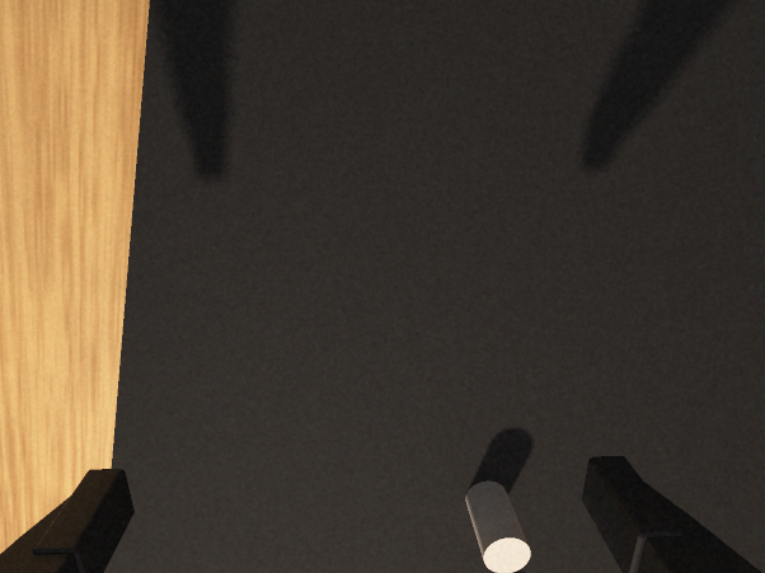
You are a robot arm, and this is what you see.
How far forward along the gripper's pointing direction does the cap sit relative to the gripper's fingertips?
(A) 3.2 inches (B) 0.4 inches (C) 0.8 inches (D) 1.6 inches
(D) 1.6 inches
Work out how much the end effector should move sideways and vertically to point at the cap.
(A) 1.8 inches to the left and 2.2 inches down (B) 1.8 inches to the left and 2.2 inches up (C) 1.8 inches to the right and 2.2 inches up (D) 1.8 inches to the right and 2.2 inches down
(D) 1.8 inches to the right and 2.2 inches down
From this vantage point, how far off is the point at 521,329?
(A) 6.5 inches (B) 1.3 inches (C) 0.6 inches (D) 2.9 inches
(A) 6.5 inches
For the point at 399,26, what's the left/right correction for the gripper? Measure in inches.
0.5 inches to the right
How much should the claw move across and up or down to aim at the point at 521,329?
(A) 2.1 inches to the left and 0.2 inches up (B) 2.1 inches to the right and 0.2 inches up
(B) 2.1 inches to the right and 0.2 inches up
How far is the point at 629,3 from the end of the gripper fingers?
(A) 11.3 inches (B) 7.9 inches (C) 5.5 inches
(C) 5.5 inches
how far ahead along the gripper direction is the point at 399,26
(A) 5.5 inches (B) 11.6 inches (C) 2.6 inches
(C) 2.6 inches
